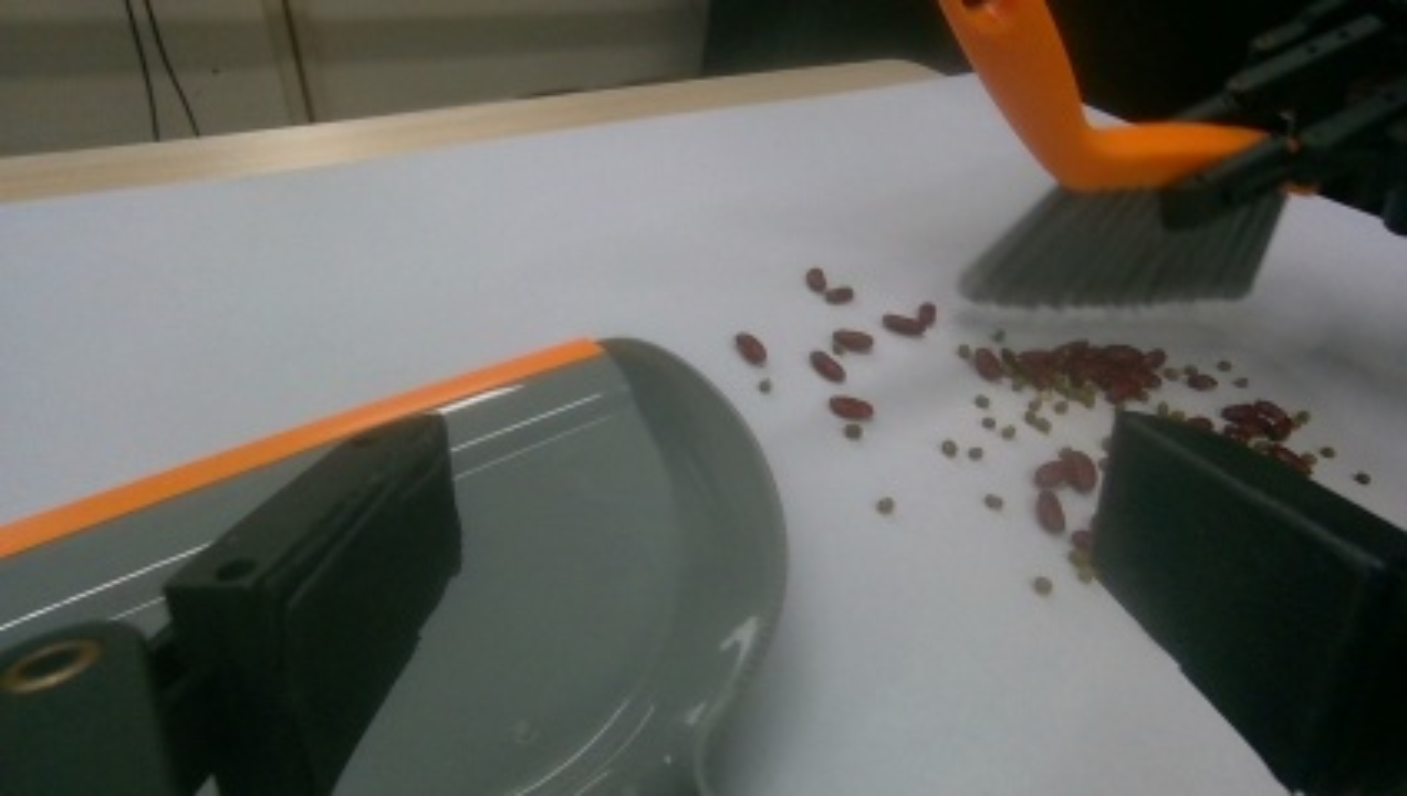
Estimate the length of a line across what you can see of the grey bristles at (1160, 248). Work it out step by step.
Actual size ≈ 12.0 cm
Edge pixels: (990, 248), (1265, 248)
Size in the image = 1265 − 990 = 275 px
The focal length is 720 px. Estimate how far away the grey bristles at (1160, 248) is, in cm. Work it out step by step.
Distance from the camera = focal length × actual size ÷ size in the image = 720 × 12.0 ÷ 275 = 31.4 cm
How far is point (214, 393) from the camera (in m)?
0.224
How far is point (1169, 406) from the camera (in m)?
0.285
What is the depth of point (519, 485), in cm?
20.8
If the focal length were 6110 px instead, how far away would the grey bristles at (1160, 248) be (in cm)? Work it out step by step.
Distance from the camera = focal length × actual size ÷ size in the image = 6110 × 12.0 ÷ 275 = 266.6 cm
